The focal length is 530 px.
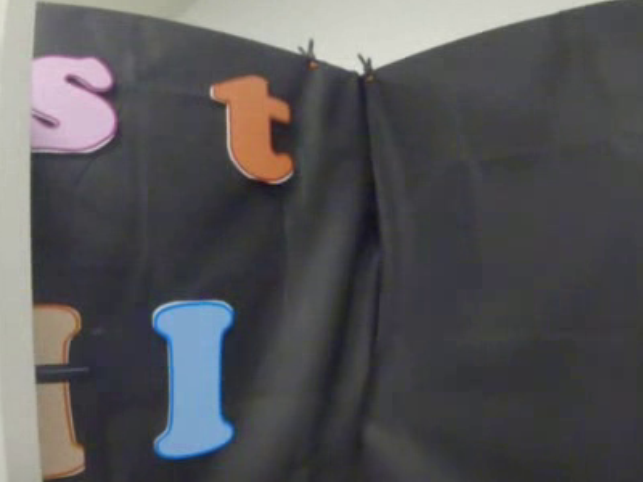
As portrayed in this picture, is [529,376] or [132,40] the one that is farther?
[132,40]

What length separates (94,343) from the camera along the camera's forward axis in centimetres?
73.5

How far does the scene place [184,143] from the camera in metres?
0.93

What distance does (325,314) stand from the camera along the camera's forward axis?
3.216 feet

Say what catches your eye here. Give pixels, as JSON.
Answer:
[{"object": "black cloth wall", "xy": [589, 338]}]

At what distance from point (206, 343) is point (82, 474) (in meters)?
0.34

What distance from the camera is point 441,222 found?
1009 millimetres

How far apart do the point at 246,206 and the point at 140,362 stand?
39.5 cm

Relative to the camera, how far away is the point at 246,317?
916mm

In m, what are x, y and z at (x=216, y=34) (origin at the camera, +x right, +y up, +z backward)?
(-0.193, 0.564, -1.123)

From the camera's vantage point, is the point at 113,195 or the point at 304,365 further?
the point at 304,365

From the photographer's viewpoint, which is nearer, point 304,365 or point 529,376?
point 529,376

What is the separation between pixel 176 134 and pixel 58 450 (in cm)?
68.0

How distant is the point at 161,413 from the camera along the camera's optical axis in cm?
78.0

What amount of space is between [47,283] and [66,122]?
0.33 m

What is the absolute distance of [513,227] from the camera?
90.1cm

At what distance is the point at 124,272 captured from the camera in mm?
796

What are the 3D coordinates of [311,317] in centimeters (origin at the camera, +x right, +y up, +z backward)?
(-1.9, -16.3, -97.0)
